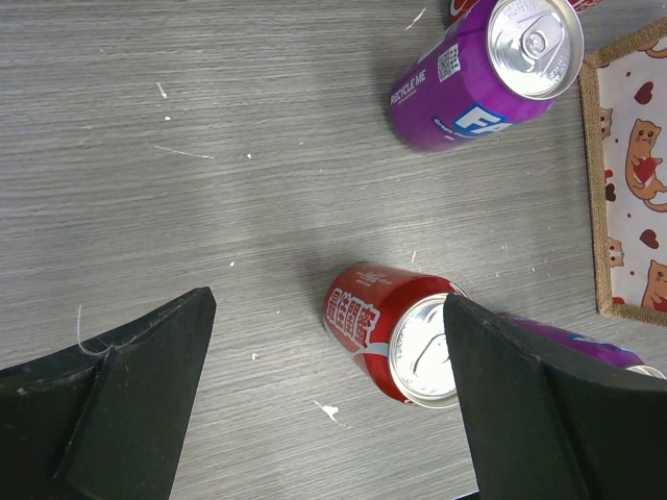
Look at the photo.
Point [309, 276] is how far from the camera? Tell me briefly. Close to 28.5 cm.
For this image, determine the depth of point [115, 186]. Tell me briefly. 25.3 cm from the camera.
From where this photo was taken, how far away is point [574, 130]? Tell me briefly. About 33.2 cm from the camera.
Now find how far point [440, 177] is from point [574, 130]. Tell me briefly. Looks like 12.9 cm.
What's the z-distance of point [440, 177] from the camera? Tell me briefly. 30.5 cm from the camera.
Is it more than 9.8 cm from the camera to point [612, 468]? Yes or no? no
Tell me how far it is between point [612, 468] and point [337, 347]. Tell me briefly. Just about 23.7 cm.
which one is more distant point [498, 469] or point [337, 347]
Tell me briefly. Point [337, 347] is deeper.
